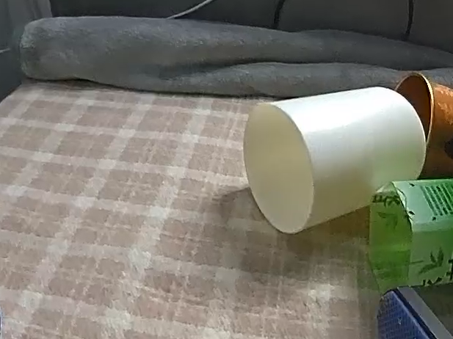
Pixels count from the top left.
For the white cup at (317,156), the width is 2.5 inches.
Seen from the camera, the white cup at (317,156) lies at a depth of 8.2 inches.
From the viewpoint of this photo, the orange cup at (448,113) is 9.8 inches away.
